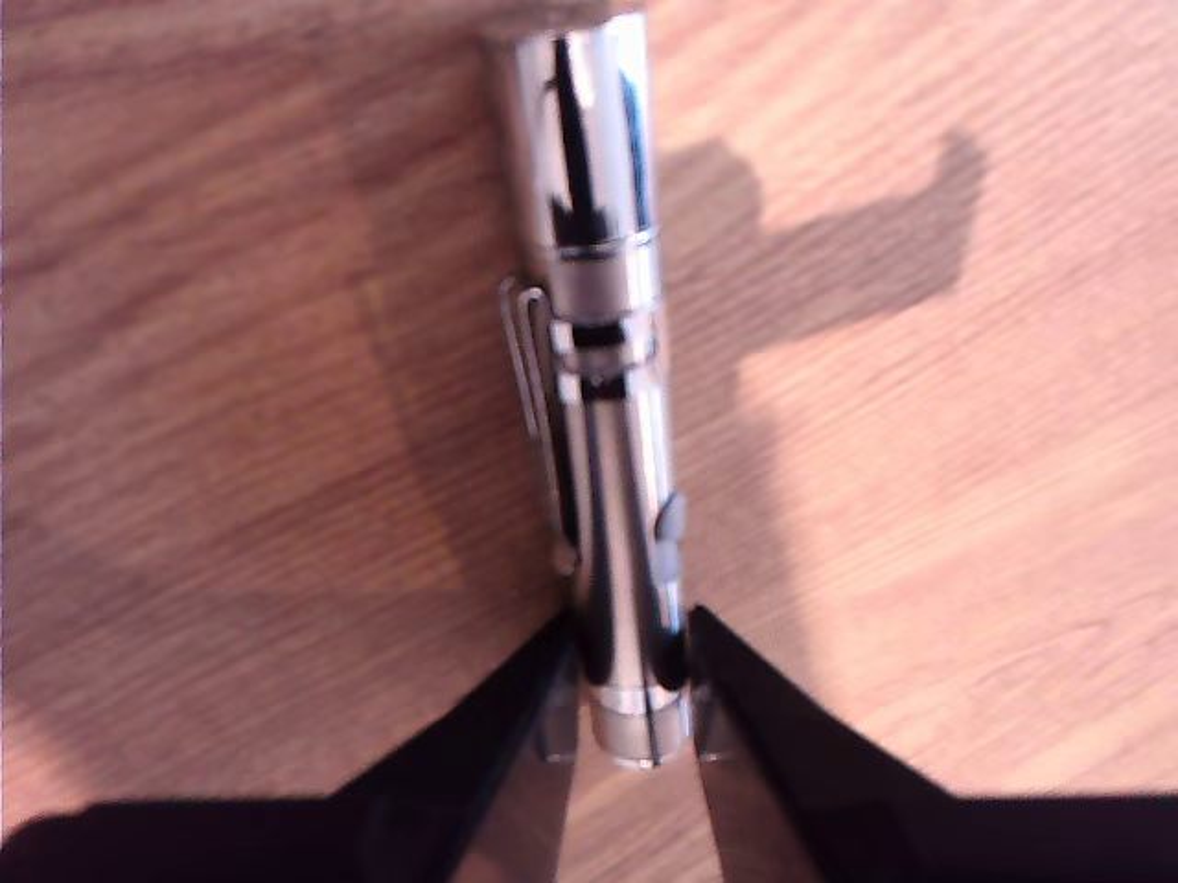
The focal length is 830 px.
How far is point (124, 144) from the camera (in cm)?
8.9
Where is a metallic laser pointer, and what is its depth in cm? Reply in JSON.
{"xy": [571, 74], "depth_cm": 8.3}
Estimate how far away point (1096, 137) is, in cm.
12.1
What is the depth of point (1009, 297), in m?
0.132
